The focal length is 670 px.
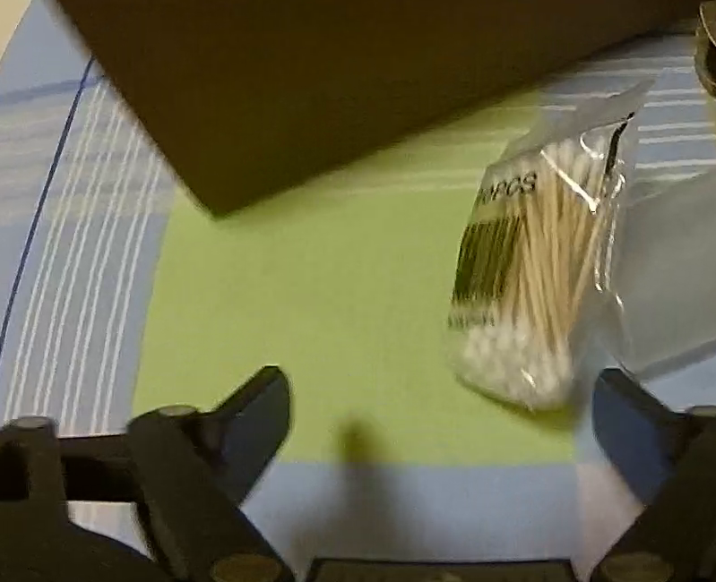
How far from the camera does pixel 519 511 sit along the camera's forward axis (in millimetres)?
183

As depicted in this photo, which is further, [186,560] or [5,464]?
[5,464]

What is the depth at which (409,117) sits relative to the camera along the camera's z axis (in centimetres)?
24.0

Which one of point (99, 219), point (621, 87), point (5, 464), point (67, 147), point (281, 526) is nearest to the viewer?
point (5, 464)

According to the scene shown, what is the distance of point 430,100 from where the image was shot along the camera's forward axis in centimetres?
23.5

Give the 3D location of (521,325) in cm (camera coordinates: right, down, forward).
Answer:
(4.3, 0.9, 17.2)

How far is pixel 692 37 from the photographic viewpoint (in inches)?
9.49

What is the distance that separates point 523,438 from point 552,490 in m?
0.02

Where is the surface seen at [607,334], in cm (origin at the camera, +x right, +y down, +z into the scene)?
(7.7, 1.5, 19.8)

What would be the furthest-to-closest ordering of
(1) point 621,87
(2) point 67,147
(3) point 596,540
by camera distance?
(2) point 67,147 → (1) point 621,87 → (3) point 596,540

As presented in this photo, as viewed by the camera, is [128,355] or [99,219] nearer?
[128,355]

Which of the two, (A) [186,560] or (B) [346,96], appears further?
(B) [346,96]

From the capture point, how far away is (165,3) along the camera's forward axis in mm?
162

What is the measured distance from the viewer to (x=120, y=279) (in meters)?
0.25

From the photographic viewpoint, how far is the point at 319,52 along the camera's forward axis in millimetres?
198

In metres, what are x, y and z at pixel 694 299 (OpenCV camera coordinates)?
(0.097, 0.004, 0.176)

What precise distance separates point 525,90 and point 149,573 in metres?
0.23

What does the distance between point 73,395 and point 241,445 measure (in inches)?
5.52

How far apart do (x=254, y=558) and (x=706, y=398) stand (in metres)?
0.16

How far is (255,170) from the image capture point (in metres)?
0.24

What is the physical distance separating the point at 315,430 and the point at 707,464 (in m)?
0.14

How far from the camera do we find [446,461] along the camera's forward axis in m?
0.20

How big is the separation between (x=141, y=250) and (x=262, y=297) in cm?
5.9
